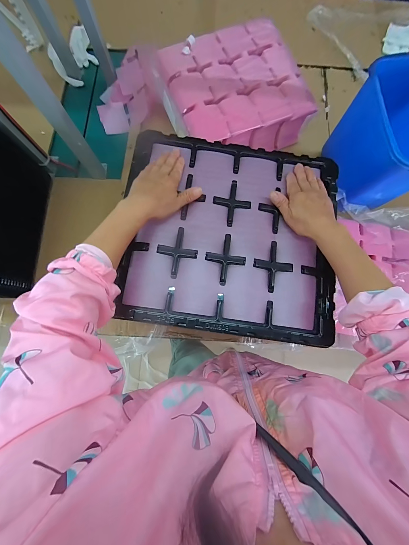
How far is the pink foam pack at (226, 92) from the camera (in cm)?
59.6
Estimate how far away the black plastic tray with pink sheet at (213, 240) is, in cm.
38.5
